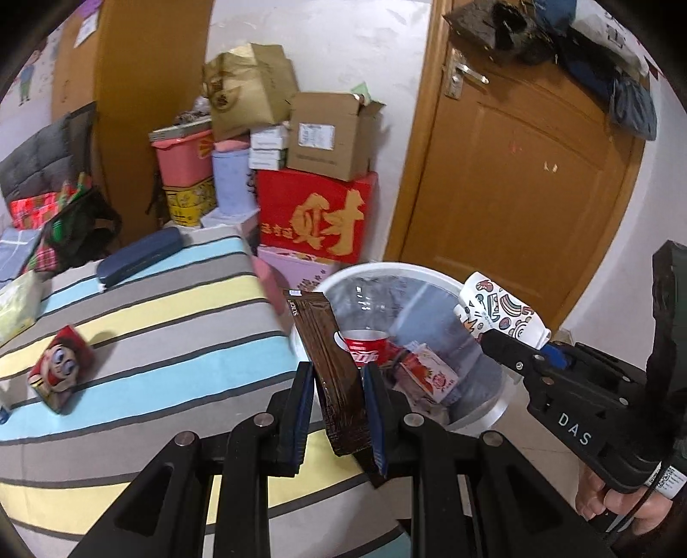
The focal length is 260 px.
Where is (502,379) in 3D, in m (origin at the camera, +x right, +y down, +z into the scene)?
(0.169, 0.082, 0.230)

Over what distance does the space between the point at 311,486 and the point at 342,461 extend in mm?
30

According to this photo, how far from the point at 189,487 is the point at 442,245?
1.001 metres

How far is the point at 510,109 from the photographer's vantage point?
20.61 inches

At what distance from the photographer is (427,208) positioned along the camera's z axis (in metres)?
0.854

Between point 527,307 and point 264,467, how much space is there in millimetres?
171

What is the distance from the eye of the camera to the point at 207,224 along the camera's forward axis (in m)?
0.880

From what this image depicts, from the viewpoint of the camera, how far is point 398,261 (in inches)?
40.62

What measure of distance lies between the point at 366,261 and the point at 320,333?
998 mm

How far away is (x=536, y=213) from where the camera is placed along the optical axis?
27.83 inches

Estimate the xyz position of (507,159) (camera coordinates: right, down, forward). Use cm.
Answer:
(54.1, -45.7, 64.0)

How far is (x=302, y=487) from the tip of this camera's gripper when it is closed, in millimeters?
99

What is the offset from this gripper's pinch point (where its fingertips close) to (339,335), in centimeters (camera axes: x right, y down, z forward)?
(0.0, -1.7, 0.3)

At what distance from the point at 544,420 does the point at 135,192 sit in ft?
3.938

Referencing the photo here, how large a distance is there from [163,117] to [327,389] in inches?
46.37

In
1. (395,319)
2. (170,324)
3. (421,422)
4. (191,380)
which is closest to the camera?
(421,422)

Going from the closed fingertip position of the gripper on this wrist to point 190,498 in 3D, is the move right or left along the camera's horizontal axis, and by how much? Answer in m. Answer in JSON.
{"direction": "left", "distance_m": 0.037}

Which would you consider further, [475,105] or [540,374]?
[475,105]

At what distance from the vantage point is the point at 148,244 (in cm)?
30.1

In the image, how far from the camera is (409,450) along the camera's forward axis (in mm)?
68

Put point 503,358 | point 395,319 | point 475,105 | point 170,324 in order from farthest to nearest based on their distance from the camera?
point 475,105 → point 395,319 → point 170,324 → point 503,358

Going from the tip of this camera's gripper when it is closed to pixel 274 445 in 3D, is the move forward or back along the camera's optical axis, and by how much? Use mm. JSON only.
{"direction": "back", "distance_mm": 60}

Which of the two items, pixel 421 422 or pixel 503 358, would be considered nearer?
pixel 421 422

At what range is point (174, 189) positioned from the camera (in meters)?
0.817

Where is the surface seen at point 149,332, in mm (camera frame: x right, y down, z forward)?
(-202, 34, 224)

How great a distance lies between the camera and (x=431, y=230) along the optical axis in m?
0.900
